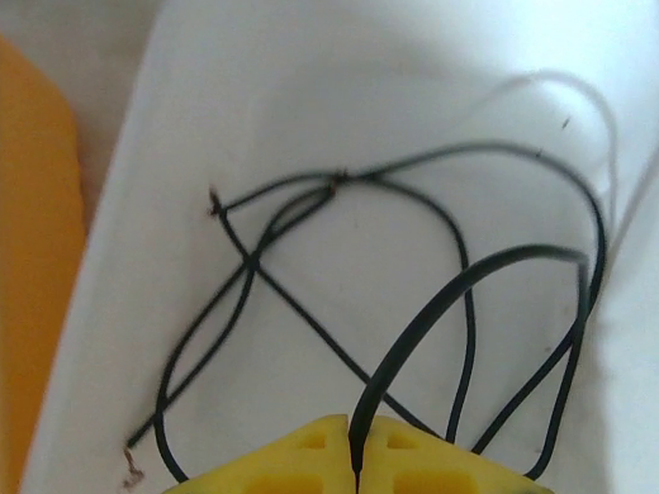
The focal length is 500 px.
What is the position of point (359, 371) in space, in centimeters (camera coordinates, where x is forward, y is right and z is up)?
(18.6, 1.1, -4.7)

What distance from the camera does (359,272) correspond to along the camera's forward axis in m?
0.196

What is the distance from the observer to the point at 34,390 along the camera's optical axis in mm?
155

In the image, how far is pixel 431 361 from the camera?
0.184m

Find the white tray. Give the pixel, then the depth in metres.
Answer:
(325,50), 0.202 metres

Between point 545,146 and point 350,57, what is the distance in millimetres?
87

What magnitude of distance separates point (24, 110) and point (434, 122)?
0.155 meters

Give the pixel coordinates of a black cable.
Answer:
(488, 262)

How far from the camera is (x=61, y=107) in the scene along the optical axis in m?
0.214

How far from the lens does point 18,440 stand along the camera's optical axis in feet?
0.469

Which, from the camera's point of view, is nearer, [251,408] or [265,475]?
[265,475]

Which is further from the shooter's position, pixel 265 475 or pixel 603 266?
pixel 603 266

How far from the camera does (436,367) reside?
18.3 cm

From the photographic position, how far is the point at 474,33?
190mm

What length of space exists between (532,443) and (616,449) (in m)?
0.027

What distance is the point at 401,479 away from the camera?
69 millimetres

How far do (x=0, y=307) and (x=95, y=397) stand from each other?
0.126ft

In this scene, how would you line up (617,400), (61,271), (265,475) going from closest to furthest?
(265,475) < (617,400) < (61,271)

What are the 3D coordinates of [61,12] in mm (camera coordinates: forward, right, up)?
(256, -135, 118)
